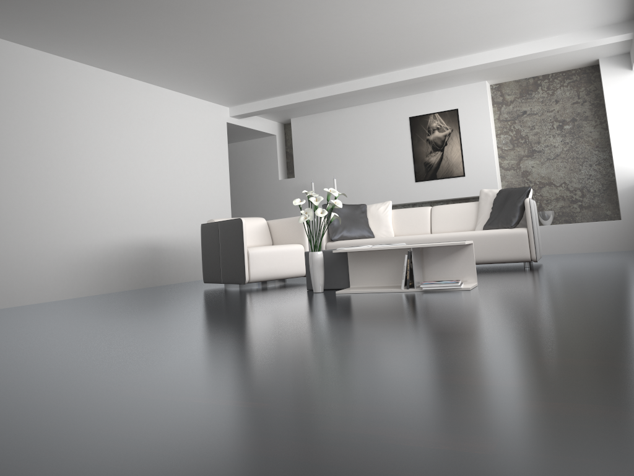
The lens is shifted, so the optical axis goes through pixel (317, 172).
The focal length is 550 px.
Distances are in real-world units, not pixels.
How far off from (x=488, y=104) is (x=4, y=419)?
290 inches

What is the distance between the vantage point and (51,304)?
4.98 meters

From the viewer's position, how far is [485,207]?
587 cm

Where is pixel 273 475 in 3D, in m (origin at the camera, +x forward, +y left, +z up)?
(0.92, 0.07, -0.51)

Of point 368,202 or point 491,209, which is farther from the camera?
point 368,202

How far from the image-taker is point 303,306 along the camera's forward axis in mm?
3349

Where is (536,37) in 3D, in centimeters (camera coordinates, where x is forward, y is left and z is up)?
(618, -249, 153)

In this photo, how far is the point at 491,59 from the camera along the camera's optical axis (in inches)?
256

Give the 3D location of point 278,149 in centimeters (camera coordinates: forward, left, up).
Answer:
(941, 67, 39)

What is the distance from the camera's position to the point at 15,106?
5.20 metres

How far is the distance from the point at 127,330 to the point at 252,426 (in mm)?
1901

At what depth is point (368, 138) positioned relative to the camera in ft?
28.2

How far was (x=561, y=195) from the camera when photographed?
295 inches

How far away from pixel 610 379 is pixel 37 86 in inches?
219

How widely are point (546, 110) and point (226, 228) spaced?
4956 millimetres

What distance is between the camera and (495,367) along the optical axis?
154cm

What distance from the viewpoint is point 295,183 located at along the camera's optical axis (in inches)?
361

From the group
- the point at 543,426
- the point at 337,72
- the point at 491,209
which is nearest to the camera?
the point at 543,426

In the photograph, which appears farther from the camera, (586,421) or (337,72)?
(337,72)

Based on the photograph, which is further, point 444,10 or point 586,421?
point 444,10

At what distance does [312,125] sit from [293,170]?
0.92 metres

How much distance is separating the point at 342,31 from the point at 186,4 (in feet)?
5.39

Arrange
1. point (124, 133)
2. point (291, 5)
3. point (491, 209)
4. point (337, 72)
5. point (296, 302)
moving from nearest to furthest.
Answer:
point (296, 302)
point (291, 5)
point (491, 209)
point (124, 133)
point (337, 72)
